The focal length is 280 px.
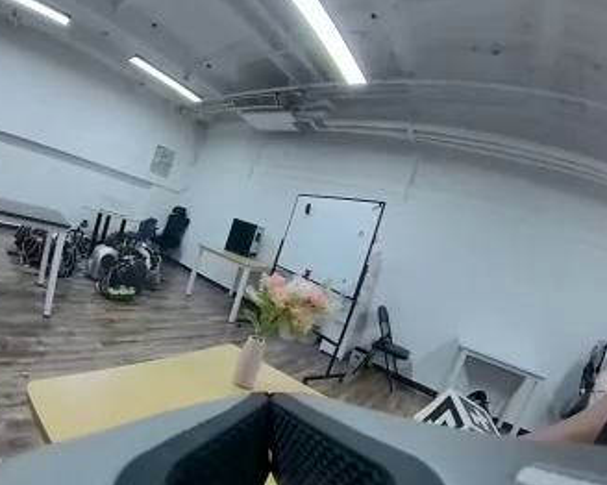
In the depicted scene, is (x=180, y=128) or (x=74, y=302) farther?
(x=180, y=128)

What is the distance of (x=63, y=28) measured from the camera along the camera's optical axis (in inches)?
107.75

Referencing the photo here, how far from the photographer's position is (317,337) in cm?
352.7

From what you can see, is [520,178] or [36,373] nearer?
[36,373]

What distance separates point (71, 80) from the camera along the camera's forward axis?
3.37m

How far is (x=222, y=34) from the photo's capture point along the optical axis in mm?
3279

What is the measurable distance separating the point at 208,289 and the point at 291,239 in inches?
79.59

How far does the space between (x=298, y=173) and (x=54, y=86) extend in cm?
435.8

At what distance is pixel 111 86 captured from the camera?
3984 mm

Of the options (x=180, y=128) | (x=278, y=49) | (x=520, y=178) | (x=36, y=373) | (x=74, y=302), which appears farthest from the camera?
(x=180, y=128)

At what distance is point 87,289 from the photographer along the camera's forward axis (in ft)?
8.21

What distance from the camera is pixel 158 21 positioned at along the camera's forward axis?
10.075 feet

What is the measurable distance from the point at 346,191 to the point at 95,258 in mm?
3480

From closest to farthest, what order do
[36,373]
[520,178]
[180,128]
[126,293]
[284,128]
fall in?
[36,373]
[126,293]
[520,178]
[284,128]
[180,128]

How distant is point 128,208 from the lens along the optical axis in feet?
15.88

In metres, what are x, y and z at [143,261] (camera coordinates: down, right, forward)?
(0.231, -1.997, 3.134)

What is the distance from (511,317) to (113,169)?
6.44 metres

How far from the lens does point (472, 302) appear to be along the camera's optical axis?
2919 mm

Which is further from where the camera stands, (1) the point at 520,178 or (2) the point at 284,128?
(2) the point at 284,128

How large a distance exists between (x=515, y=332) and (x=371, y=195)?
2414 millimetres

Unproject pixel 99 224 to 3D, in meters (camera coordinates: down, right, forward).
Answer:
(-0.335, -3.381, 3.914)

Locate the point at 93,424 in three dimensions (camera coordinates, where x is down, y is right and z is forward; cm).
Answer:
(29.6, -33.2, 32.0)

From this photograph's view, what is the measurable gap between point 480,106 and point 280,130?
3015 mm
